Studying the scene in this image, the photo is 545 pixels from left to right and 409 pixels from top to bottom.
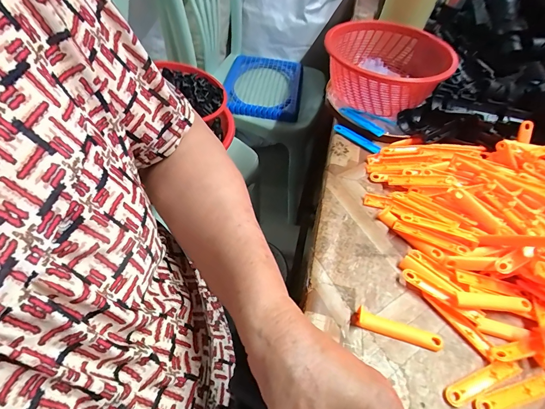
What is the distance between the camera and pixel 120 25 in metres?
0.217

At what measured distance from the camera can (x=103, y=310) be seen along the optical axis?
0.178 m

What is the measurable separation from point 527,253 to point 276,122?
72.4cm

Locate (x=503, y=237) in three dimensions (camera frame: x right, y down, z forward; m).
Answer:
(0.229, 0.033, 0.312)

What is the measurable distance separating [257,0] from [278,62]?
7.90 inches

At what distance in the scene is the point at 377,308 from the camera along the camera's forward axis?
0.960 ft

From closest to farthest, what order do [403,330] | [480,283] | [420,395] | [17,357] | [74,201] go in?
[17,357]
[74,201]
[420,395]
[403,330]
[480,283]

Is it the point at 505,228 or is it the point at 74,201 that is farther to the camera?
the point at 505,228

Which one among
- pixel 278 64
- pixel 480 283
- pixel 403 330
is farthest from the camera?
pixel 278 64

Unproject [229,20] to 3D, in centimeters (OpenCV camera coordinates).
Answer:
(-15.0, -63.9, 108.9)

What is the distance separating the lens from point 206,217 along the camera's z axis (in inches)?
10.13

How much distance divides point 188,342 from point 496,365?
0.260 m

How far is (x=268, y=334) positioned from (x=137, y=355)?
0.085 m

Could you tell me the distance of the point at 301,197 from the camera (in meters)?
1.182

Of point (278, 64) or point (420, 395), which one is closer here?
point (420, 395)

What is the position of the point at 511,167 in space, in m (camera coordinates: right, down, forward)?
(0.296, -0.046, 0.389)

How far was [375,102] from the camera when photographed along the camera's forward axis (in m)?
0.432

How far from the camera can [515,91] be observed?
0.431 m

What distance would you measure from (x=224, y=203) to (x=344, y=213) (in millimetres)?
158

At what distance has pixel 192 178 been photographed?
0.893ft

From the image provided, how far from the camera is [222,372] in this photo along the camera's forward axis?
32.6 centimetres

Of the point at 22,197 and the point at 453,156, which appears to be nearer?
the point at 22,197
